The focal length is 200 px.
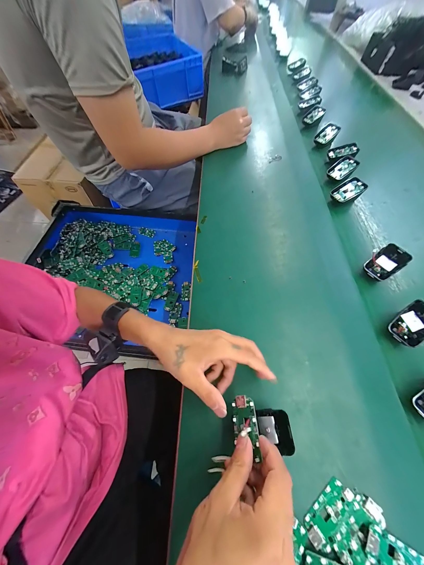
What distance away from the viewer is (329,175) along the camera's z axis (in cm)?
49.8

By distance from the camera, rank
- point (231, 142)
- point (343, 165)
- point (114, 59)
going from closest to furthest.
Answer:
point (114, 59)
point (343, 165)
point (231, 142)

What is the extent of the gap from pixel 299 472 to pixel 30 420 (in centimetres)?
37.2

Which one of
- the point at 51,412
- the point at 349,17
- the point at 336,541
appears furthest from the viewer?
the point at 349,17

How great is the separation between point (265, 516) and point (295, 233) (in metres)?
0.413

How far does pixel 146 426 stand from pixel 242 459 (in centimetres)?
33.1

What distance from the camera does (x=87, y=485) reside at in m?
0.329

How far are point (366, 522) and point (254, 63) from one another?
5.928ft

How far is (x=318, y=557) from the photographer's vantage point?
0.199 m

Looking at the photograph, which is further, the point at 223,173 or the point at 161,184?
the point at 161,184

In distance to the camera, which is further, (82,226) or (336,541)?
(82,226)

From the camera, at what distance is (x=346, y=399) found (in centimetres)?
27.1

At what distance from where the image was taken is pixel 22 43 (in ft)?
1.292

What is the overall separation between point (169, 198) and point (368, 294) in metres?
0.607

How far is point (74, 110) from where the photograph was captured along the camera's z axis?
0.461 m

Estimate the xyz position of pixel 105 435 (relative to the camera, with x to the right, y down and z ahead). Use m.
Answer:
(-0.196, 0.280, 0.362)

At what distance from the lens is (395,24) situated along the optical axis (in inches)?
32.36

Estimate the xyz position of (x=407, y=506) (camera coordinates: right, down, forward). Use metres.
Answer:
(0.215, 0.246, 0.217)

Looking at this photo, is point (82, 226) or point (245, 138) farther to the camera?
point (82, 226)

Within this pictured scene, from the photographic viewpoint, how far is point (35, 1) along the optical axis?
0.881ft

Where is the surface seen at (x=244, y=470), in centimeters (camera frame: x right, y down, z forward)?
(3.2, 18.5, 19.5)

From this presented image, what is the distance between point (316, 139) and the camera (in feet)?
1.913

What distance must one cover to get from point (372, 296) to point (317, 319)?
12.4cm
